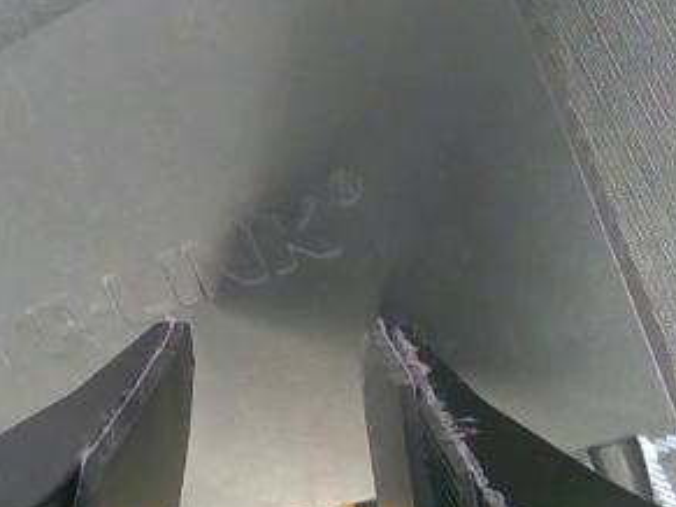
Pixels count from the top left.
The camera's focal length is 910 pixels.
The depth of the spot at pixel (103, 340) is 0.169 meters.
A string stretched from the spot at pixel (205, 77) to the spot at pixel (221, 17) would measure 0.010 meters.
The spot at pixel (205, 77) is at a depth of 0.148 meters.
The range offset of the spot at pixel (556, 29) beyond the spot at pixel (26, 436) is 0.062 meters.
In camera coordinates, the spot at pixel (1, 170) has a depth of 0.164 meters.
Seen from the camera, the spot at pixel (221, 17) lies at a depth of 0.145 meters.
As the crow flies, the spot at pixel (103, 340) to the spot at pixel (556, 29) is 0.098 meters.
